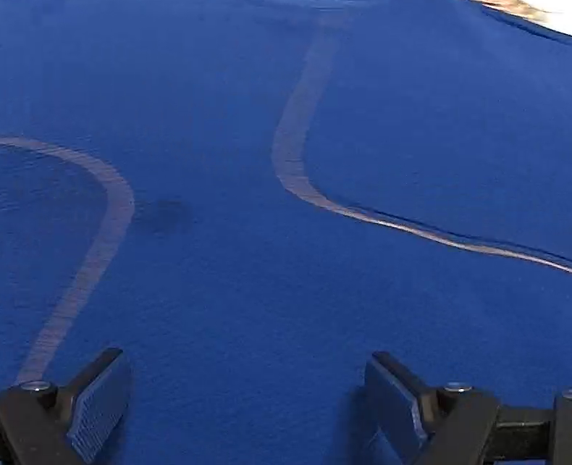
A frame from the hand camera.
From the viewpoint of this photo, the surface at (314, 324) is 18.9 centimetres away.
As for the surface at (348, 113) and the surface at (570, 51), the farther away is the surface at (570, 51).
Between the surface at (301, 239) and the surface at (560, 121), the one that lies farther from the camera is the surface at (560, 121).
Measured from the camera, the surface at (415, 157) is 25.3 centimetres away.
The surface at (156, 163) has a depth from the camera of 24.6 centimetres.
